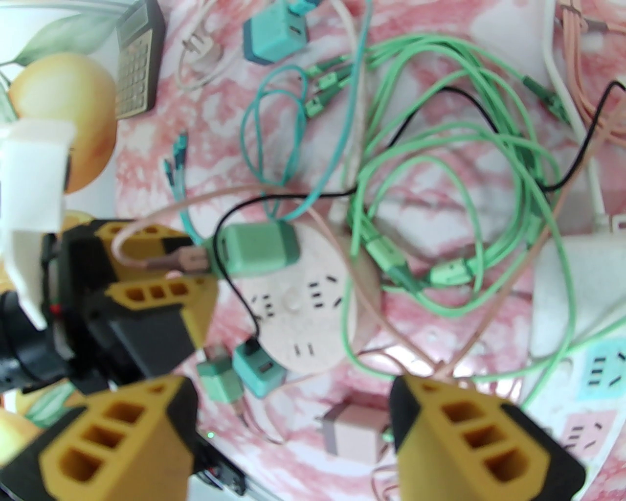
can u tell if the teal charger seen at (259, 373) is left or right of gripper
Left.
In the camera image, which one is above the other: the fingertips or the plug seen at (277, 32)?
The plug seen at (277, 32).
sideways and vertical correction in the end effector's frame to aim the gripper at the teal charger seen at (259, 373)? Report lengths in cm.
Left by 2.8 centimeters, then down by 11.7 centimeters.
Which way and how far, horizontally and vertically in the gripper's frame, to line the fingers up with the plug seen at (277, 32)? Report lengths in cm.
Left by 1.4 centimeters, then up by 12.3 centimeters.
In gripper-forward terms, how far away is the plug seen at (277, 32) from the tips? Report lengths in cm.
About 17.9 centimeters.
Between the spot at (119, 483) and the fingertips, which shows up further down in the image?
The spot at (119, 483).
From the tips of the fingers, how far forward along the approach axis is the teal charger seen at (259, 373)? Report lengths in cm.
About 10.6 centimeters.
